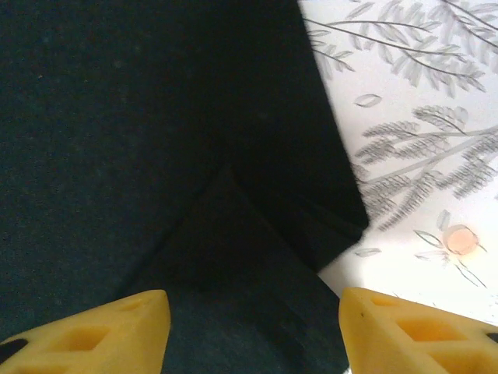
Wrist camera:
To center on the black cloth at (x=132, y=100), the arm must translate left.
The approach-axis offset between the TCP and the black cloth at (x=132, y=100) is 5.5cm.
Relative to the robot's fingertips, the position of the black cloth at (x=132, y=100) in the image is higher.
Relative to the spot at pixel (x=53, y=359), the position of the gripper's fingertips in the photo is higher.
